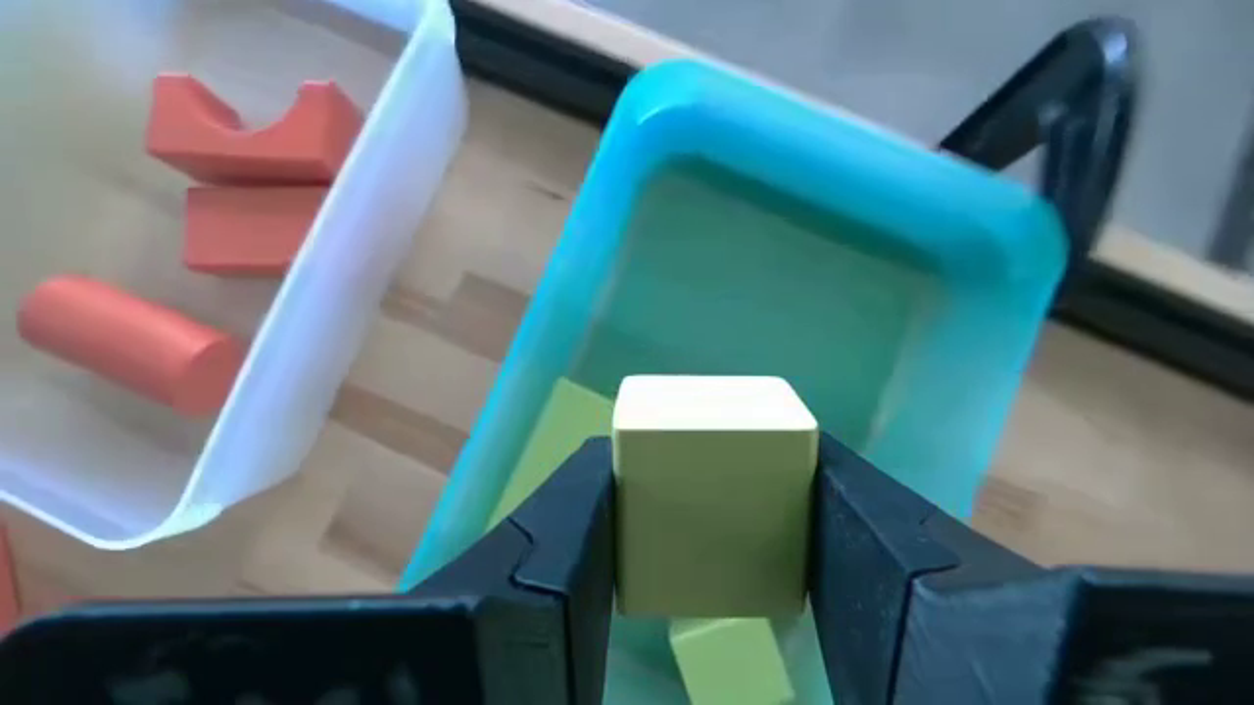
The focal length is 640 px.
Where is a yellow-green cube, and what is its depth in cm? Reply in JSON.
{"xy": [716, 461], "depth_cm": 8.8}
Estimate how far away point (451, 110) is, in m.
0.226
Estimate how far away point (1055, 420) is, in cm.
23.1
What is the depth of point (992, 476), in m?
0.230
